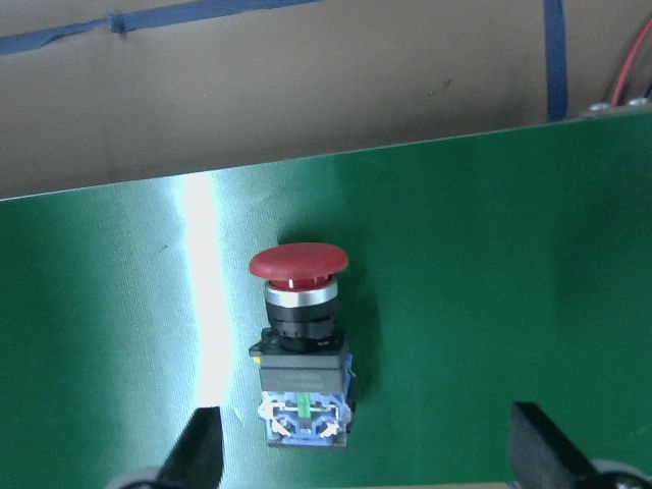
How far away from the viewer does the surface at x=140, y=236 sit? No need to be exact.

Approximately 22 centimetres.

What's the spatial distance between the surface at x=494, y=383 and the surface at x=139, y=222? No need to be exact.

My estimate is 17 centimetres.

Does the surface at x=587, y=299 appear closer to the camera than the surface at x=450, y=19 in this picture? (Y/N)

Y

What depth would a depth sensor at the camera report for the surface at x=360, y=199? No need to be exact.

It's about 20 centimetres away.

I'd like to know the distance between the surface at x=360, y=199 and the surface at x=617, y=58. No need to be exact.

roughly 16 centimetres

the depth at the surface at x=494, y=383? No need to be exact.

Around 20 centimetres.

